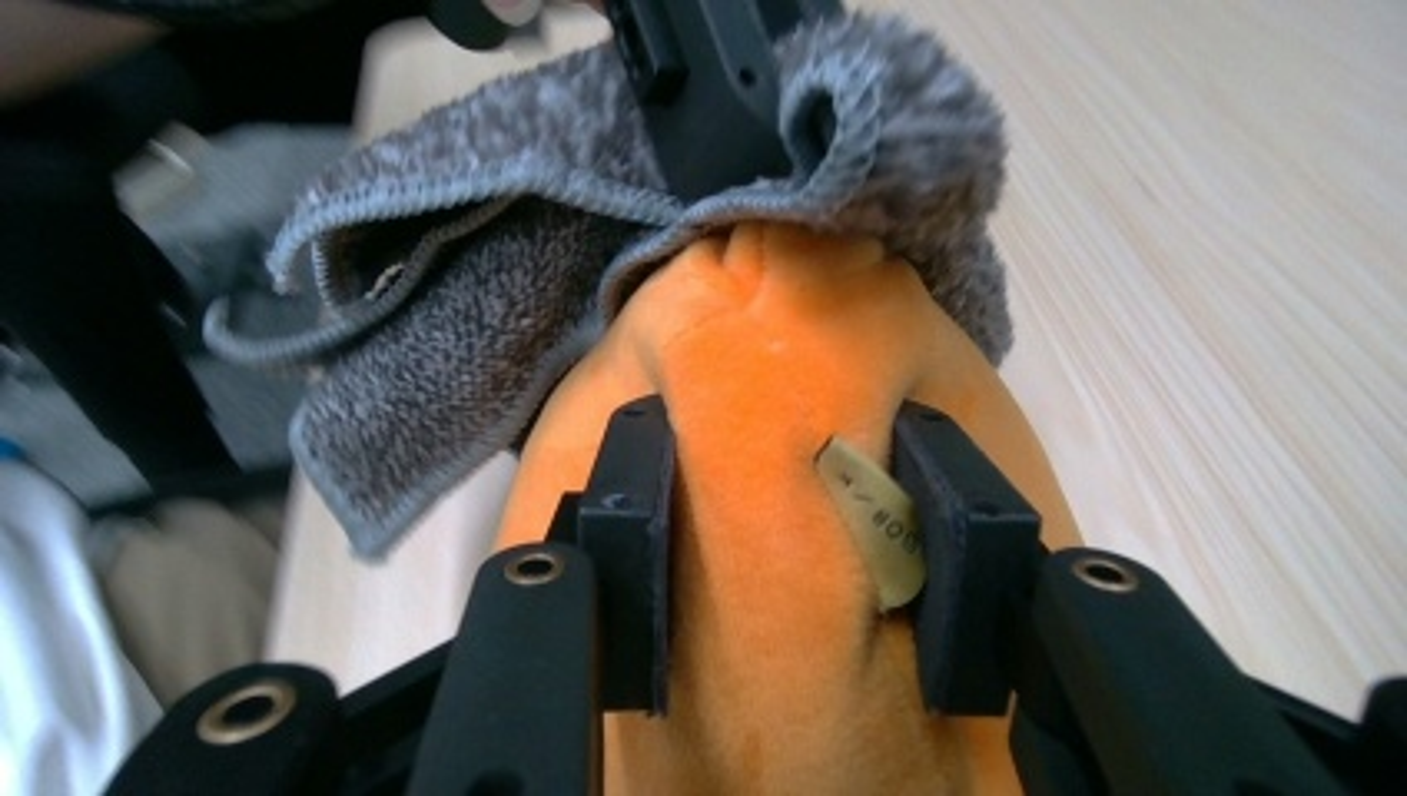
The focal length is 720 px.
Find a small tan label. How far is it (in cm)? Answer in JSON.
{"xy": [871, 519], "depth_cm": 8.0}
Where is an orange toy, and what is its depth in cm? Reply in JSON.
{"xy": [754, 635], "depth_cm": 7.6}
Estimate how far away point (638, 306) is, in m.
0.10
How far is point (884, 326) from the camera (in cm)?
9.1
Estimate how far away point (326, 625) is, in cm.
20.6
